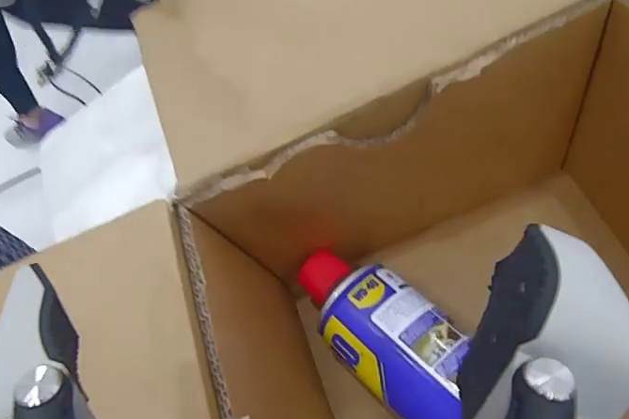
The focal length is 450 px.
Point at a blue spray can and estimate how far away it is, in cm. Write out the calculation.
Position in the image: (388, 347)
Edge pixels: (358, 381), (432, 304)
Apparent span = √((432 − 358)² + (381 − 304)²) = 107 px
Real span ≈ 6.3 cm
Depth = focal length × real span ÷ apparent span = 450 × 6.3 ÷ 107 = 26.5 cm
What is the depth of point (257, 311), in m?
0.259
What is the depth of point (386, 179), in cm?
26.1
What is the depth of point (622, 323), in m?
0.075
